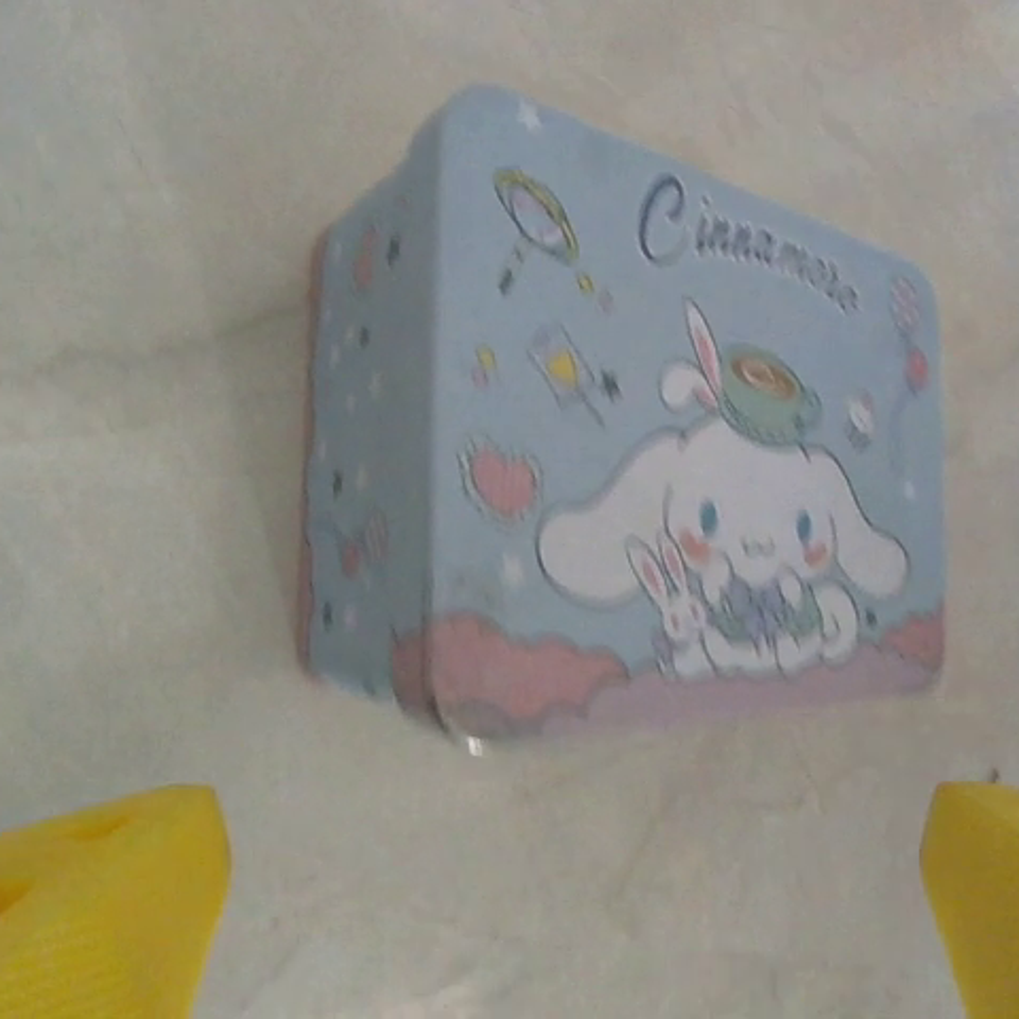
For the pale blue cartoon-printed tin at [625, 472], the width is 12.5cm.
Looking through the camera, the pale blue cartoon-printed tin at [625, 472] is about 17.9cm away.
